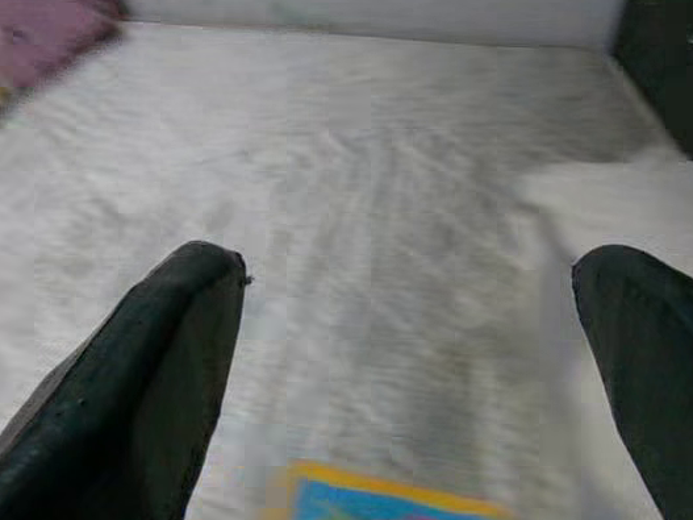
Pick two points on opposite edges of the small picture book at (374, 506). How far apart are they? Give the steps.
True size ~ 19.3 cm
Edge pixels: (267, 506), (499, 506)
Size in the image = 499 - 267 = 232 px
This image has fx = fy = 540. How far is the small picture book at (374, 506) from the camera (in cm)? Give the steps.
Depth = focal length * true size / size in the image = 540 * 19.3 / 232 = 44.9 cm
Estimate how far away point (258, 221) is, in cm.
75.4
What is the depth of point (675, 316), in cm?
7.4
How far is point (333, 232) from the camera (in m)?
0.738
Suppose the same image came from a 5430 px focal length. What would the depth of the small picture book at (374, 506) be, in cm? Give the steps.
Depth = focal length * true size / size in the image = 5430 * 19.3 / 232 = 451.7 cm
